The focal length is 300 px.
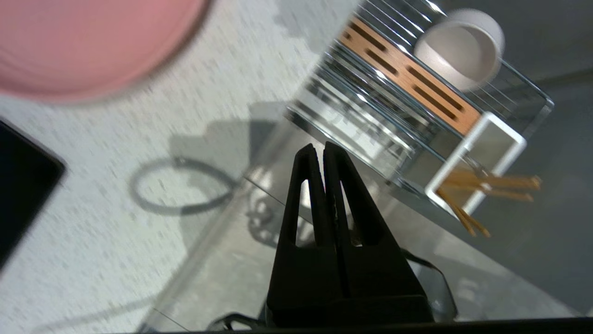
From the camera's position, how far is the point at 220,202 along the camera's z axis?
0.723 feet

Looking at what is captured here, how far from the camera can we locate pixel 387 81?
1.651ft

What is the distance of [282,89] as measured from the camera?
0.691 ft

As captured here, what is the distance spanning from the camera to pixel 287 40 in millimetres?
209
